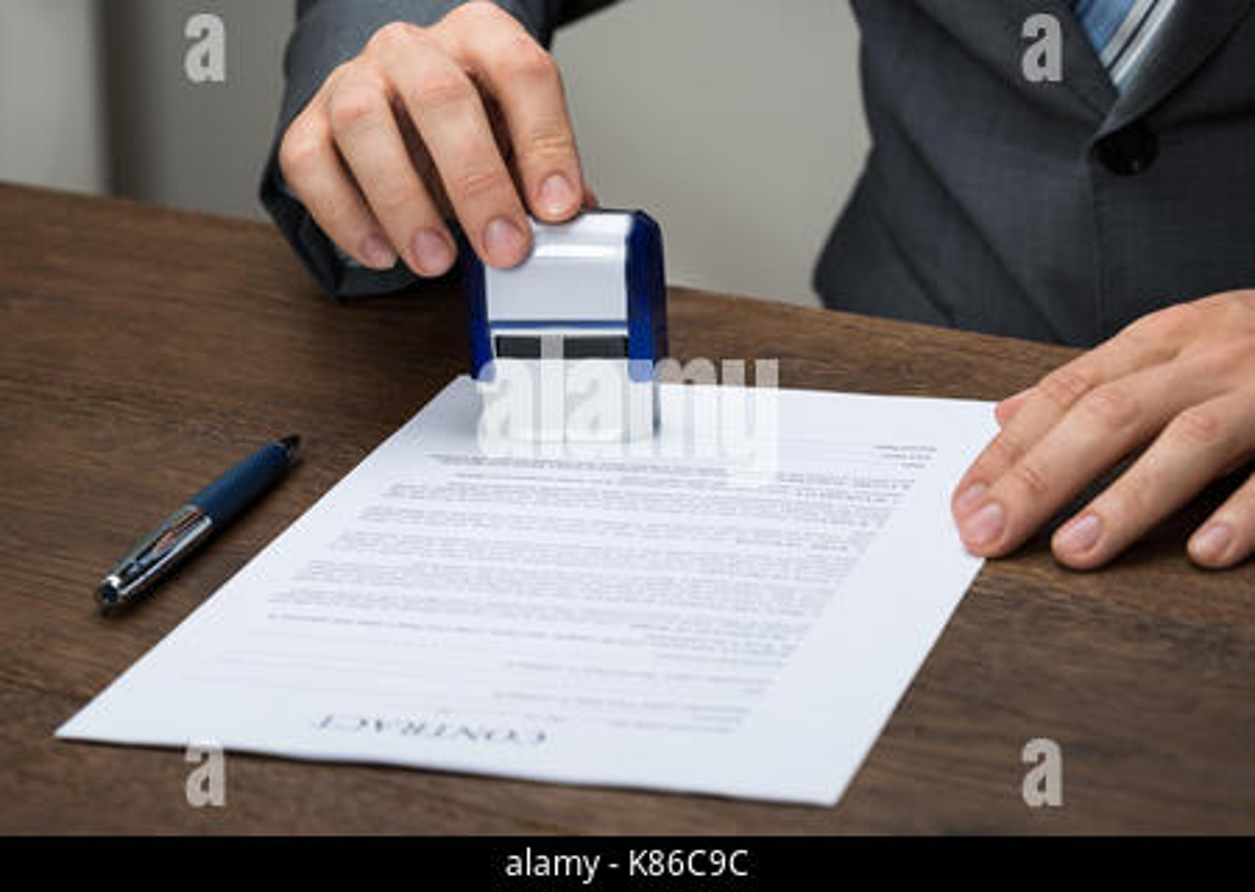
Input: How far is the self-inking stamp from where the picture was taken, in cm?
Output: 82.1
Input: teleop here, will the self-inking stamp fit between the pads at 3.4 centimeters open? Reply YES or NO.
Output: NO
Input: Would the pen at (x=196, y=522) make it through a 2.8 centimeters-wide passage? Reply YES or NO.
Output: YES
Input: what depth is the contract paper at
[cm]
Output: 73.4
Input: How long would a straight line from the self-inking stamp at (x=573, y=333) to the pen at (x=196, y=522) be, in cm?
Output: 14.1
